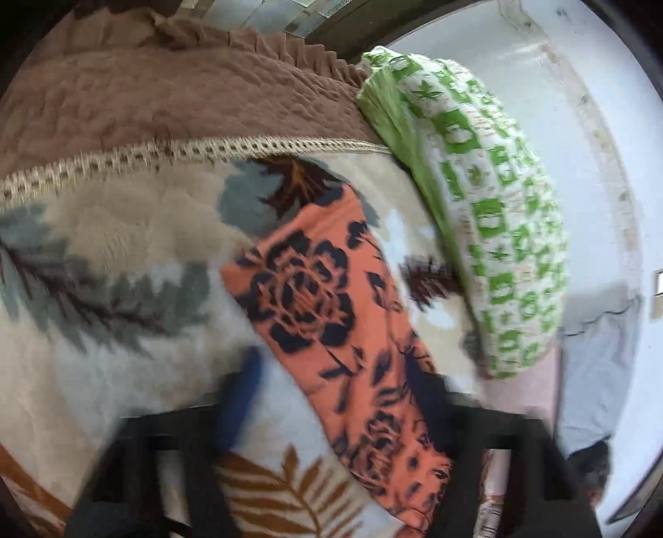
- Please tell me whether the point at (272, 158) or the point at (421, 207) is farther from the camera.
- The point at (421, 207).
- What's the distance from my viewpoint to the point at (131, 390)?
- Roughly 6.1 centimetres.
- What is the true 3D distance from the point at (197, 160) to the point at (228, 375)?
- Roughly 9.6 centimetres.
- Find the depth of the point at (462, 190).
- Roughly 22.4 centimetres.
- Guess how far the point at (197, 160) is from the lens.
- Roughly 9.5 centimetres.
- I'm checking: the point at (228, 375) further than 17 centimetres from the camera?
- No.
